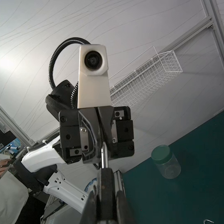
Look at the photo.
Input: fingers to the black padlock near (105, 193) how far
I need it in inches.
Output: 0.4 in
